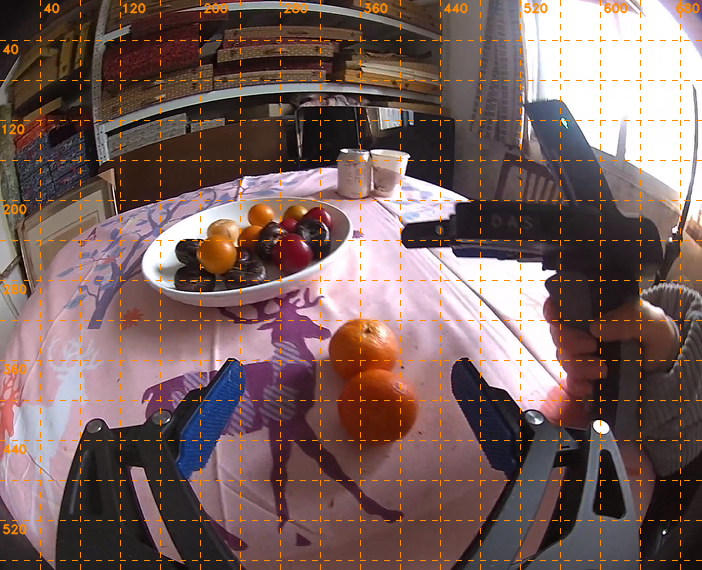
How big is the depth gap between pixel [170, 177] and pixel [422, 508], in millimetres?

807

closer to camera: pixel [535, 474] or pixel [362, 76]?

pixel [535, 474]

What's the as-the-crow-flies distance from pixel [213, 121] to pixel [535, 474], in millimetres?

1363

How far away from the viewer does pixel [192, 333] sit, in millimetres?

211

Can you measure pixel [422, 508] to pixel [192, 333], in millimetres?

221

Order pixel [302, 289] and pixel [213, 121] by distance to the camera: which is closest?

pixel [302, 289]

